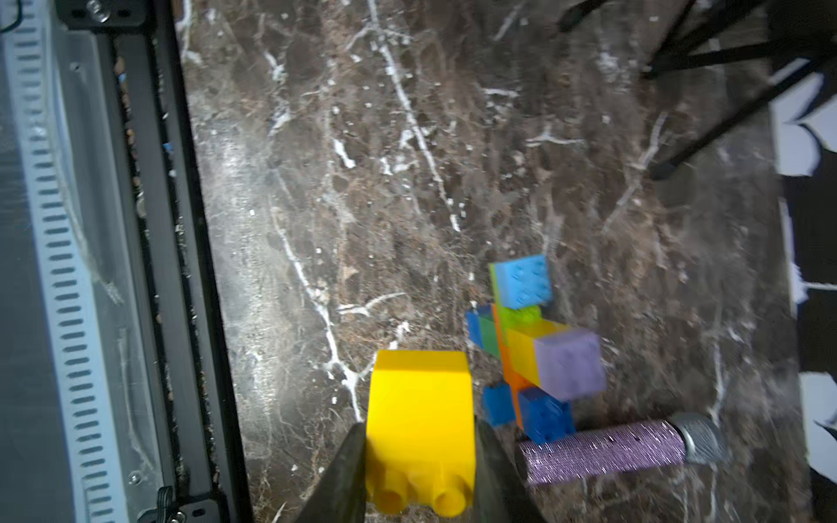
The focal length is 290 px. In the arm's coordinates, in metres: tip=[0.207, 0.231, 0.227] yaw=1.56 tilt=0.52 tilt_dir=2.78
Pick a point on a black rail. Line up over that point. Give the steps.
Black rail: pixel (199, 271)
Where the gripper would land: (416, 436)
Offset right in the image ≈ -0.170 m
Offset up in the image ≈ 0.053 m
Image right, in the arm's axes = (cos(yaw), sin(yaw)) = (cos(1.56), sin(1.56)) = (0.011, 1.000)
Image up, in the arm's axes = (-sin(yaw), cos(yaw)) = (-1.000, 0.011)
Move = offset right × image right + offset up × image up = -0.170 × (0.011, 1.000) + 0.053 × (-1.000, 0.011) = (-0.055, -0.169) m
New position = tip + move = (0.207, 0.231) + (-0.055, -0.169) = (0.152, 0.062) m
Length of the move = √((-0.055)² + (-0.169)²) = 0.178 m
Lined up to begin with (within 0.02 m)? 0.178 ≥ 0.02, so no
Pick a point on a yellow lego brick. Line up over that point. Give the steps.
Yellow lego brick: pixel (421, 398)
Where the gripper would land: (416, 436)
Offset right in the image ≈ 0.000 m
Offset up in the image ≈ 0.014 m
Image right, in the arm's axes = (cos(yaw), sin(yaw)) = (cos(1.56), sin(1.56)) = (0.011, 1.000)
Image up, in the arm's axes = (-sin(yaw), cos(yaw)) = (-1.000, 0.011)
Move = offset right × image right + offset up × image up = 0.000 × (0.011, 1.000) + 0.014 × (-1.000, 0.011) = (-0.014, 0.000) m
New position = tip + move = (0.207, 0.231) + (-0.014, 0.000) = (0.193, 0.231) m
Length of the move = √((-0.014)² + 0.000²) = 0.014 m
Lined up to begin with (within 0.02 m)? 0.014 < 0.02, so yes
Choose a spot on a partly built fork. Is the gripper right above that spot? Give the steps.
Partly built fork: pixel (534, 358)
Where the gripper would land: (416, 436)
Offset right in the image ≈ 0.095 m
Offset up in the image ≈ -0.001 m
Image right, in the arm's axes = (cos(yaw), sin(yaw)) = (cos(1.56), sin(1.56)) = (0.011, 1.000)
Image up, in the arm's axes = (-sin(yaw), cos(yaw)) = (-1.000, 0.011)
Move = offset right × image right + offset up × image up = 0.095 × (0.011, 1.000) + (-0.001) × (-1.000, 0.011) = (0.002, 0.095) m
New position = tip + move = (0.207, 0.231) + (0.002, 0.095) = (0.209, 0.326) m
Length of the move = √(0.002² + 0.095²) = 0.095 m
Lined up (within 0.02 m)? 0.095 ≥ 0.02, so no
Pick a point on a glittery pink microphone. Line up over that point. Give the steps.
Glittery pink microphone: pixel (602, 450)
Where the gripper would land: (416, 436)
Offset right in the image ≈ 0.239 m
Offset up in the image ≈ -0.124 m
Image right, in the arm's axes = (cos(yaw), sin(yaw)) = (cos(1.56), sin(1.56)) = (0.011, 1.000)
Image up, in the arm's axes = (-sin(yaw), cos(yaw)) = (-1.000, 0.011)
Move = offset right × image right + offset up × image up = 0.239 × (0.011, 1.000) + (-0.124) × (-1.000, 0.011) = (0.127, 0.238) m
New position = tip + move = (0.207, 0.231) + (0.127, 0.238) = (0.334, 0.469) m
Length of the move = √(0.127² + 0.238²) = 0.270 m
Lined up to begin with (within 0.02 m)? 0.270 ≥ 0.02, so no
